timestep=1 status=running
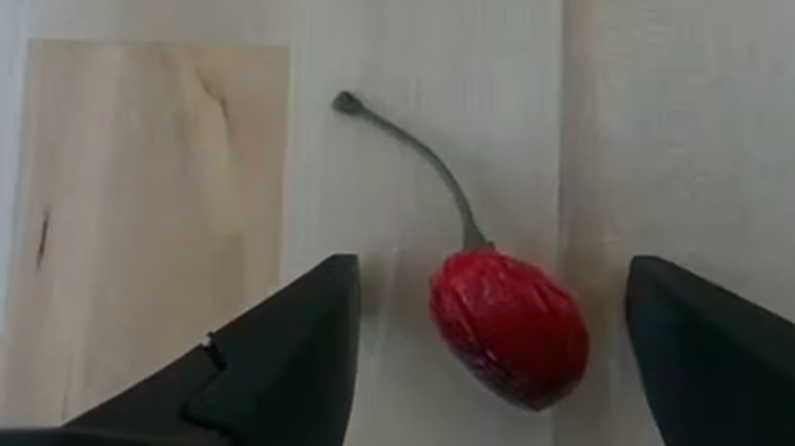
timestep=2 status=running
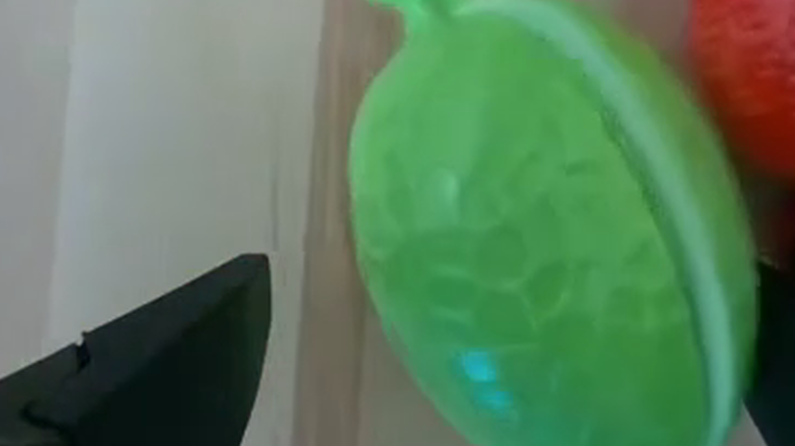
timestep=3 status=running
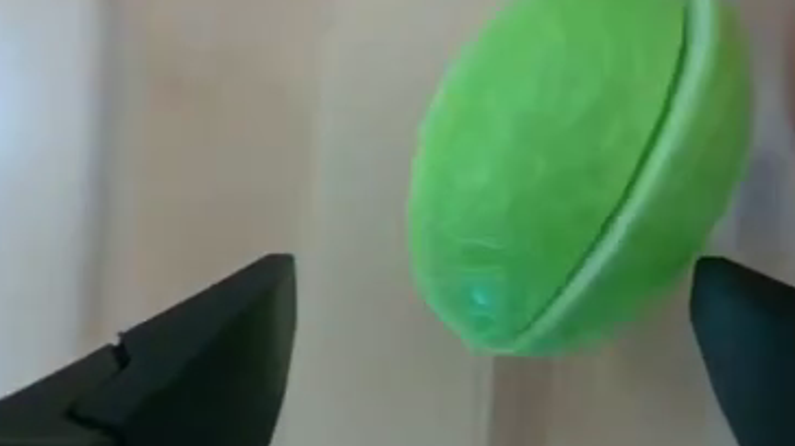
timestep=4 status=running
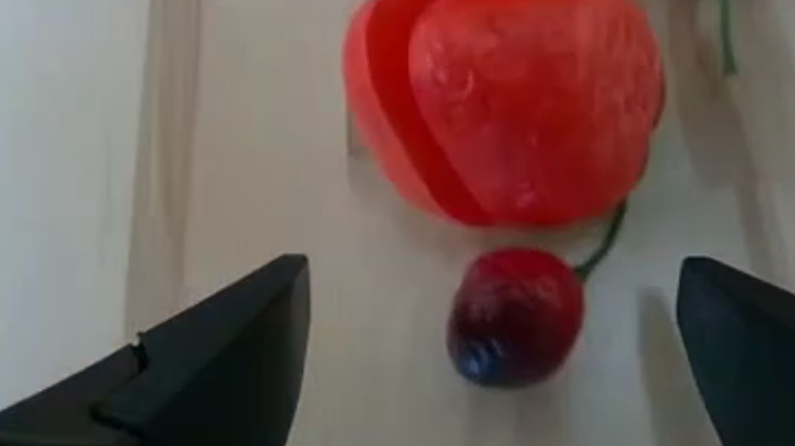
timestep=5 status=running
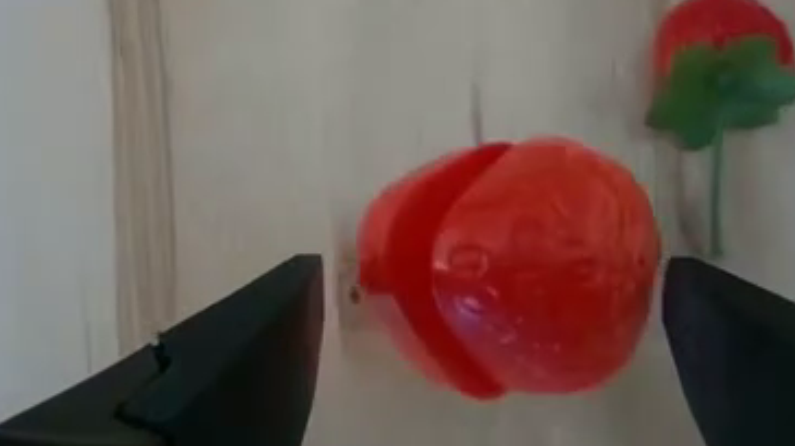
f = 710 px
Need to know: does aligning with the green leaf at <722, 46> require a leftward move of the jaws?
no

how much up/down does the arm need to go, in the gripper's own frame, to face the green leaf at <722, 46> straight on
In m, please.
up by 0.03

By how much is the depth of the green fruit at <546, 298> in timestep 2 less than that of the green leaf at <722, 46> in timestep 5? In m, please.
0.04

